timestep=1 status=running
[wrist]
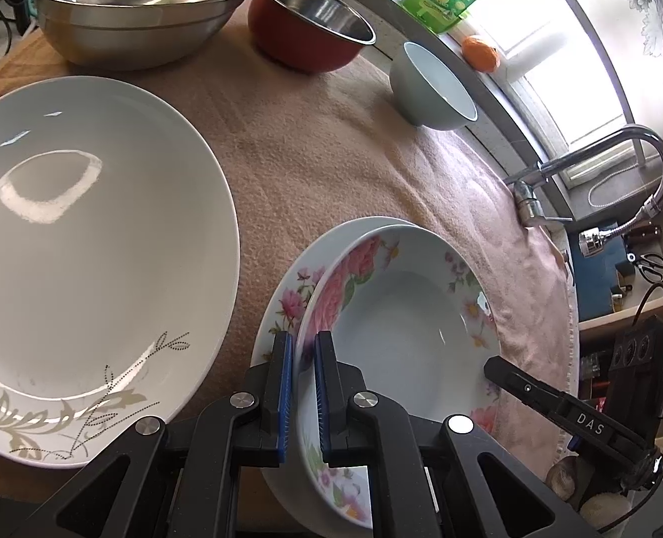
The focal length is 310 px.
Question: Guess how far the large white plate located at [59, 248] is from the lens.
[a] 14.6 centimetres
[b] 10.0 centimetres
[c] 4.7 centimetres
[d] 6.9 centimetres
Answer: b

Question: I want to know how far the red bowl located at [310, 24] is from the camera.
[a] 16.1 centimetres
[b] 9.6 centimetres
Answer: a

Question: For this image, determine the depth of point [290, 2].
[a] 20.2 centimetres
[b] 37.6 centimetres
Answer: a

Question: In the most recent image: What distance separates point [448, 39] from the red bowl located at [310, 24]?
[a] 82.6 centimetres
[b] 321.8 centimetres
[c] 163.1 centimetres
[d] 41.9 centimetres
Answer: d

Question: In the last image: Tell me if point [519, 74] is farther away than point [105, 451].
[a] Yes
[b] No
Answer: a

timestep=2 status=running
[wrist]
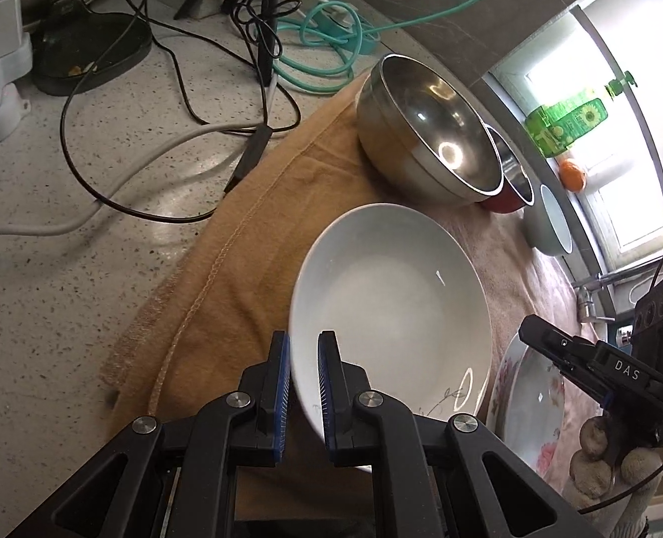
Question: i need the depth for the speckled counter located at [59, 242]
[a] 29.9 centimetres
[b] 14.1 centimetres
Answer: b

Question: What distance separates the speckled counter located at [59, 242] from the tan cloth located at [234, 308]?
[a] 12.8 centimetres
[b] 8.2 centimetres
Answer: a

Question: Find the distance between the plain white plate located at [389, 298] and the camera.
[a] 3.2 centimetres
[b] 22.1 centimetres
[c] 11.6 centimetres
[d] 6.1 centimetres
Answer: b

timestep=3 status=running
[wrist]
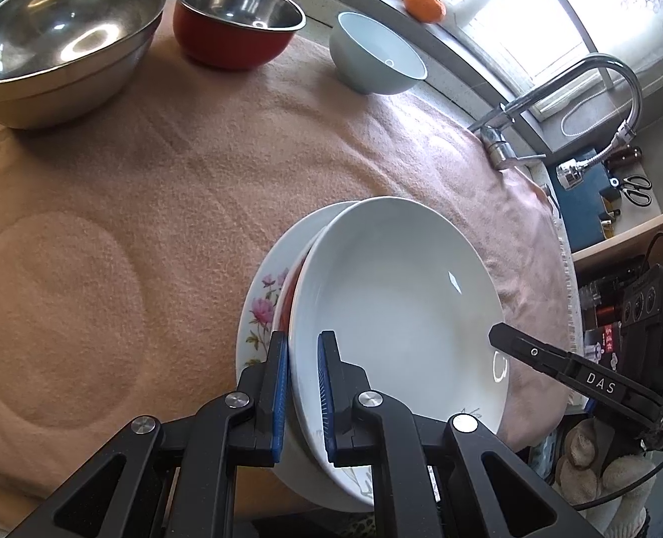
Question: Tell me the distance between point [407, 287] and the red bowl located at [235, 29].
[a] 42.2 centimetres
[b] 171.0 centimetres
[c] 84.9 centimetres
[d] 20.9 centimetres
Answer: d

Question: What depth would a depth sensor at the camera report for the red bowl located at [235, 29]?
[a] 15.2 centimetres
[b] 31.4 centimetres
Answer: a

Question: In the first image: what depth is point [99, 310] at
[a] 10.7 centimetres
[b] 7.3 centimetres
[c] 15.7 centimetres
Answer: a

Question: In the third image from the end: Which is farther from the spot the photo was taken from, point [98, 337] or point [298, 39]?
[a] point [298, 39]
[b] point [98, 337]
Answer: a

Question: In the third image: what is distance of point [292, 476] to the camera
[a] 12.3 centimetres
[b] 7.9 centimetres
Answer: a

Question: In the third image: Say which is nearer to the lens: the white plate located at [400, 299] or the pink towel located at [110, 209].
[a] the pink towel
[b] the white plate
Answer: a

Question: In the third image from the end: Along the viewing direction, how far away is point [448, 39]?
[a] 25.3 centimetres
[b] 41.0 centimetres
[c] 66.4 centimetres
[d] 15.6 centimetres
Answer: b

